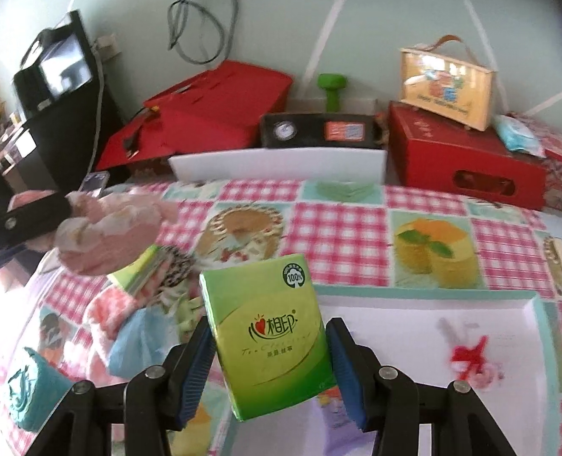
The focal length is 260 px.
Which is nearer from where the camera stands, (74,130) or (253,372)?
(253,372)

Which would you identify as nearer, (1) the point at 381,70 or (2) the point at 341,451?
(2) the point at 341,451

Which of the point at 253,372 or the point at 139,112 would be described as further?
the point at 139,112

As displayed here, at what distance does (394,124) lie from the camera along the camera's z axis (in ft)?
1.626

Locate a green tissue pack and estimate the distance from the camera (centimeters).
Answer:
(270, 336), 9.3 centimeters

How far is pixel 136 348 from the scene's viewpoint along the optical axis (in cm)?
19.0

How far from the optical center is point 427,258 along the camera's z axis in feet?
0.839

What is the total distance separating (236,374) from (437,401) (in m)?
0.073

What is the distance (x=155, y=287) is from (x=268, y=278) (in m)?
0.209

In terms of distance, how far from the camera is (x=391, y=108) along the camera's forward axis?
1.706 feet

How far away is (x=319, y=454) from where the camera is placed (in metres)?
0.138

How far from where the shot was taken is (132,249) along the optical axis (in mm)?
117

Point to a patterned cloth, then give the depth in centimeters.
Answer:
(175,268), 27.1 centimeters

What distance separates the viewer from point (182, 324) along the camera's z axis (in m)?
0.238

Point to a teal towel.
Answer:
(30, 391)

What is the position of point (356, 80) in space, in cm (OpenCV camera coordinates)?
(18.8, -37.1, 55.7)

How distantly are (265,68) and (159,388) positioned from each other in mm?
675

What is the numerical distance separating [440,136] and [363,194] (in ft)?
0.700

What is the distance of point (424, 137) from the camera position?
383 mm

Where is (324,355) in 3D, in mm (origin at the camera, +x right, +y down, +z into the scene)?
(19, 53, 100)

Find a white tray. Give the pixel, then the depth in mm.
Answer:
(412, 306), 214 mm
